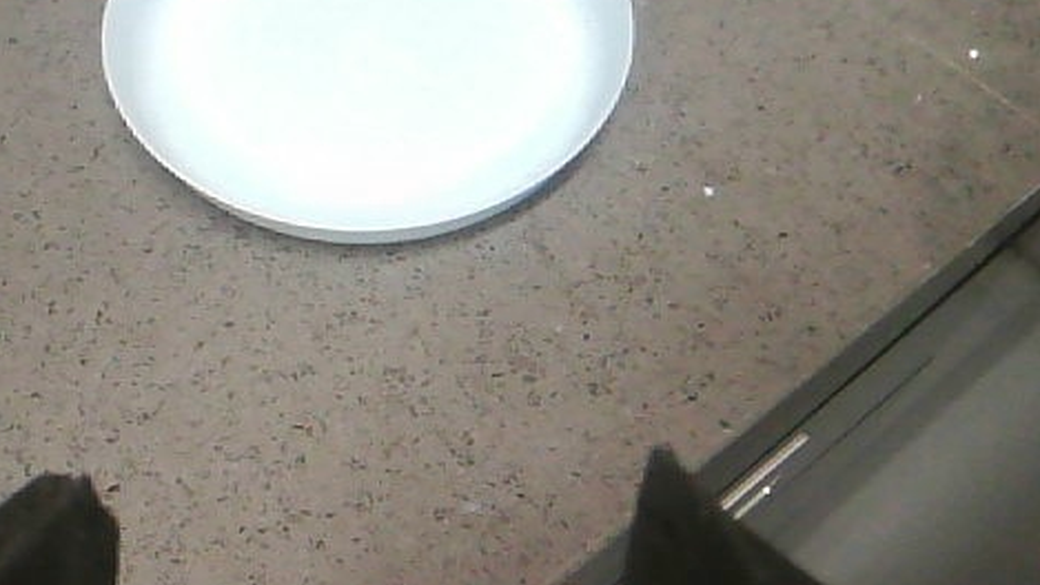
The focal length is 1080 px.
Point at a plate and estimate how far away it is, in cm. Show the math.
Position in the image: (364, 40)
Edges: (103, 44), (630, 44)
Size in the image = 630 - 103 = 527 px
True size ~ 18.2 cm
Distance = focal length * true size / size in the image = 1080 * 18.2 / 527 = 37.3 cm
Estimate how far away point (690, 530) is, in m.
0.103
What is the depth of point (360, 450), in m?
0.315
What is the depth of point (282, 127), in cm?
37.5
